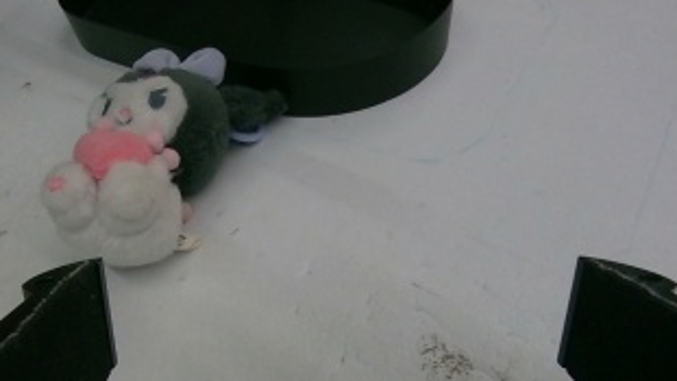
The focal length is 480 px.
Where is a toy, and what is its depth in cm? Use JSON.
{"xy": [133, 160], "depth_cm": 18.4}
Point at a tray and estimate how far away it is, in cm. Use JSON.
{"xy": [260, 40], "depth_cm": 31.7}
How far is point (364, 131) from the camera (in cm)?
24.9
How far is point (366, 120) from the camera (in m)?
0.253
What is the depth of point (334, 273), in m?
0.199
